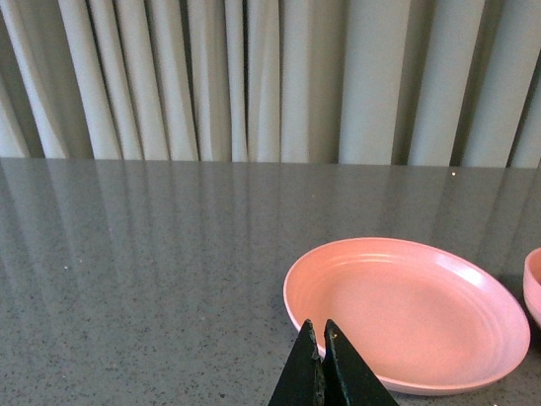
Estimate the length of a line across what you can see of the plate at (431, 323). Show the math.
Real span ≈ 19.0 cm
Opposite edges: (298, 260), (515, 367)
Span in pixels = √((515 - 298)² + (367 - 260)²) = 242 px
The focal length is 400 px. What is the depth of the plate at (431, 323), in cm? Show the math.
Depth = focal length · real span / span in pixels = 400 · 19.0 / 242 = 31.4 cm
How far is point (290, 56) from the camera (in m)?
0.629
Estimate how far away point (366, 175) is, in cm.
67.5
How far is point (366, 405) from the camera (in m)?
0.069
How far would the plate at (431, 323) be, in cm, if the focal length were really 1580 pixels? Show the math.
Depth = focal length · real span / span in pixels = 1580 · 19.0 / 242 = 124.0 cm
